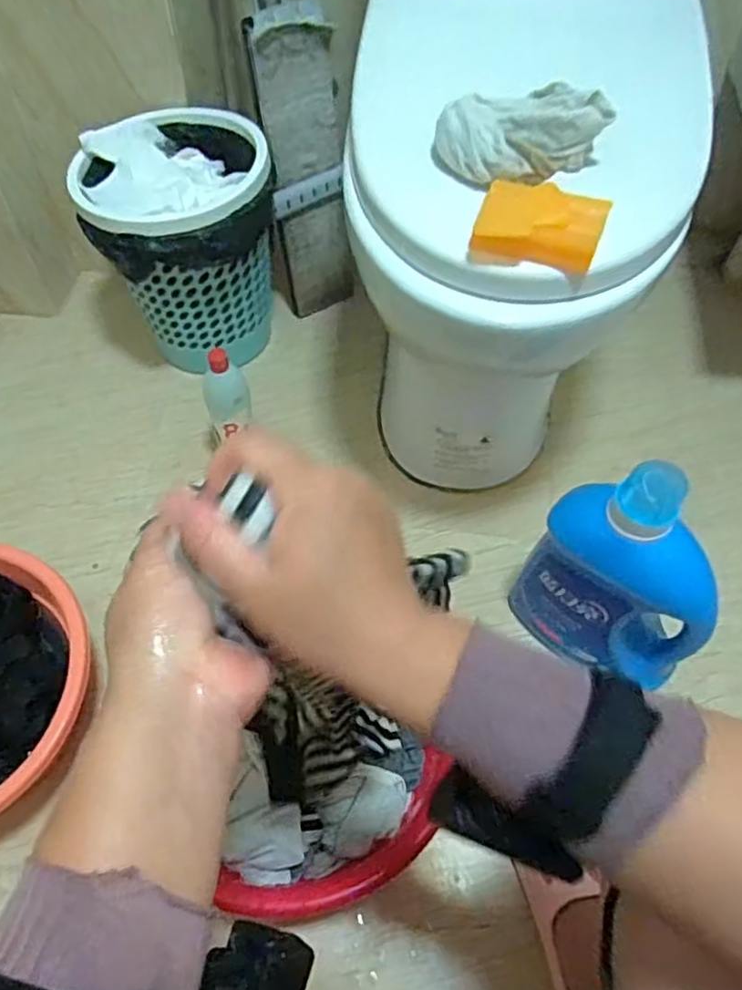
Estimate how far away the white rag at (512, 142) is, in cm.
59.4
